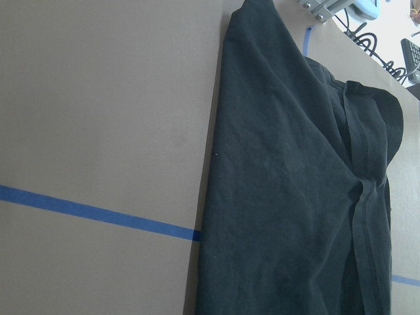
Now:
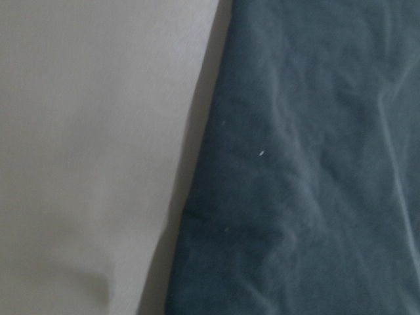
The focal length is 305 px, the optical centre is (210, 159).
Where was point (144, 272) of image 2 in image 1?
out of view
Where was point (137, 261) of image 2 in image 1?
out of view
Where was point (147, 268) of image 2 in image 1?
out of view
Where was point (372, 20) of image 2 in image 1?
[295, 223]
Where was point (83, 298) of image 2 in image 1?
out of view
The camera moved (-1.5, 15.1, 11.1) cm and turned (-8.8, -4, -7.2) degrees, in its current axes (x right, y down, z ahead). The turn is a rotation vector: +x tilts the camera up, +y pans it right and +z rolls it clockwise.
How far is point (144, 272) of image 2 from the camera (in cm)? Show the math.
Same point in image 1: out of view, so can't triangulate
Estimated depth ≈ 15.8 cm
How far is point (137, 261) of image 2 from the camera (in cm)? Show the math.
Same point in image 1: out of view, so can't triangulate
Estimated depth ≈ 15.7 cm
